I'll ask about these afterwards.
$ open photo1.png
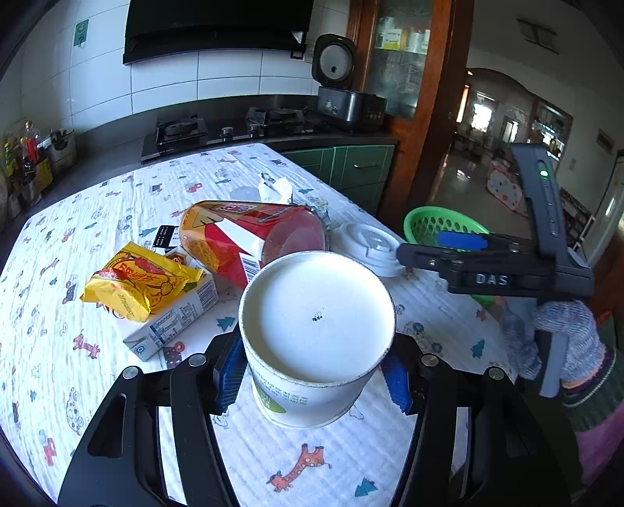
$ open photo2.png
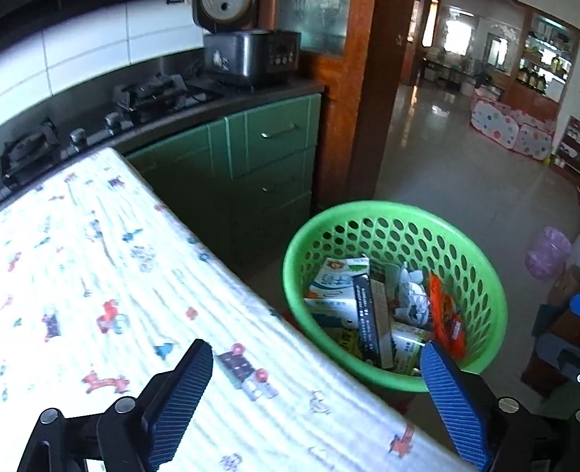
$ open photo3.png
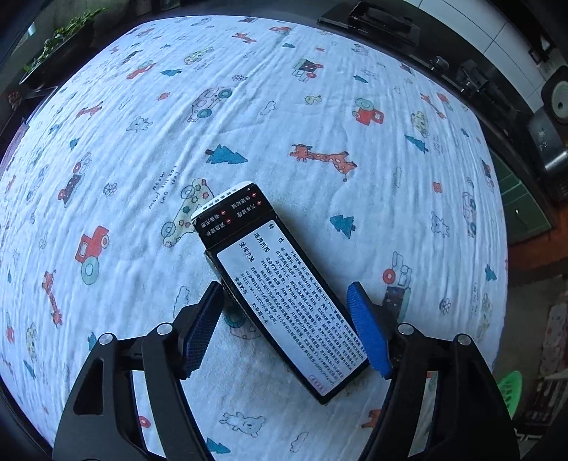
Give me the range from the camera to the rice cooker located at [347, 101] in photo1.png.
88.3 cm.

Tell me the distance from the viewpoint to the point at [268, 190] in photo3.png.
14.6 cm.

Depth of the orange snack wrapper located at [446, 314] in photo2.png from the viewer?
33.2 cm.

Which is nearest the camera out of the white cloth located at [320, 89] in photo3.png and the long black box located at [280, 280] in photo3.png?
The long black box.

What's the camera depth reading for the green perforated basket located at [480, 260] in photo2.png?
33.5 cm.

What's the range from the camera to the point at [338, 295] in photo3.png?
13.0 cm.

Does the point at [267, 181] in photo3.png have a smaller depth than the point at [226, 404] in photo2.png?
Yes.

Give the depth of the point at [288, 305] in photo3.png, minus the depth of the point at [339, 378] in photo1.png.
4.0 cm.

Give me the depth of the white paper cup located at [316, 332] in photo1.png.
7.5 cm.

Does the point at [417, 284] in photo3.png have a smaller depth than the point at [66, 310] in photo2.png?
Yes.

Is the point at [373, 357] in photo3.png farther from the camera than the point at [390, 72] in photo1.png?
No.

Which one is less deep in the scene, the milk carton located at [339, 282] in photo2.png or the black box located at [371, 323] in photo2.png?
The black box.

